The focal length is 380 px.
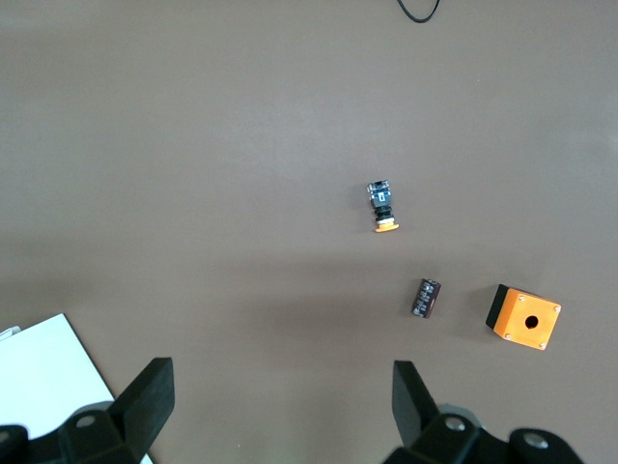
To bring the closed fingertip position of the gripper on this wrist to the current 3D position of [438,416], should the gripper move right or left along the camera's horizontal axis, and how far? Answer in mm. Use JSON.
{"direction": "right", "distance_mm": 48}

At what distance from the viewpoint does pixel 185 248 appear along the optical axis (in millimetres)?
643

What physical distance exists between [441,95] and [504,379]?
507 mm

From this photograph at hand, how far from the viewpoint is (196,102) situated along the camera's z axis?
2.010ft

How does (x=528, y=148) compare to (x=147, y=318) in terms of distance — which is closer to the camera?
(x=528, y=148)

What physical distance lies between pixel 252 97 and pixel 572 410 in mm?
786

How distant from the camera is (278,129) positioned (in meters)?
0.616

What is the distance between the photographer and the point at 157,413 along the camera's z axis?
13.5cm

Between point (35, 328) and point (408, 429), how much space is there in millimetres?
668

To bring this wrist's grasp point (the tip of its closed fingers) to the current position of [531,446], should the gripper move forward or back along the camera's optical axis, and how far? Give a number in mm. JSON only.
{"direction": "back", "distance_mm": 70}

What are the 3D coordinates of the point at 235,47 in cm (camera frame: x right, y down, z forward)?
(-12.3, -30.0, 60.1)

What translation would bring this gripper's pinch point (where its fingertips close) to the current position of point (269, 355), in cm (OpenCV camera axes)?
(-6.3, 15.7, 50.1)

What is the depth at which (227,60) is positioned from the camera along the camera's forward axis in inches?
23.76

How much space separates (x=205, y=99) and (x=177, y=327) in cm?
39.5

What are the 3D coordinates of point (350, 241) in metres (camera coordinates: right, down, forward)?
(0.066, 0.013, 0.637)

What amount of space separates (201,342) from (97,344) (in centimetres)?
19.0

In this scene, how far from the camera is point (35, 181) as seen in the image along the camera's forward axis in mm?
634

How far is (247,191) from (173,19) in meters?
0.300

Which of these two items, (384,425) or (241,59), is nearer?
(241,59)

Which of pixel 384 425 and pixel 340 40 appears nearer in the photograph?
pixel 340 40

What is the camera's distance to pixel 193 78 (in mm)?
608

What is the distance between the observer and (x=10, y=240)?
64.7 centimetres

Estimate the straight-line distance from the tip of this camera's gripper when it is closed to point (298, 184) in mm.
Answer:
484

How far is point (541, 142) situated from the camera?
24.05 inches

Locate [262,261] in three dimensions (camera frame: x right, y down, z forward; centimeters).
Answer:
(-8.5, 4.8, 64.3)
